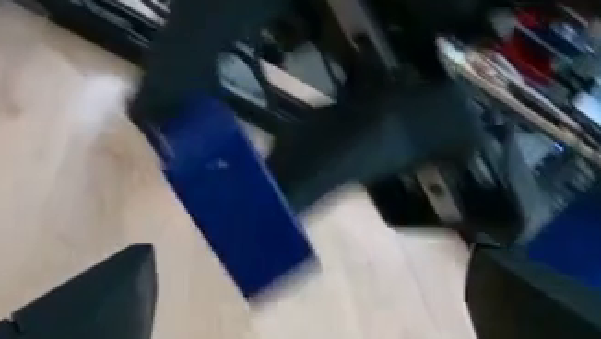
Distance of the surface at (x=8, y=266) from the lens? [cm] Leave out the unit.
28.1
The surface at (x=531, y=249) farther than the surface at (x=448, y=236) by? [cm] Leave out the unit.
263.4
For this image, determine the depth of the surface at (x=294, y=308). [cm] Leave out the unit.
39.8
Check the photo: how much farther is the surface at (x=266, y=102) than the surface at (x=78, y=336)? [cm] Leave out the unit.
51.5
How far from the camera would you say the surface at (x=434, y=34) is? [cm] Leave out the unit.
18.3
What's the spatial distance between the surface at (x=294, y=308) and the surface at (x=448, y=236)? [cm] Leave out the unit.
30.6
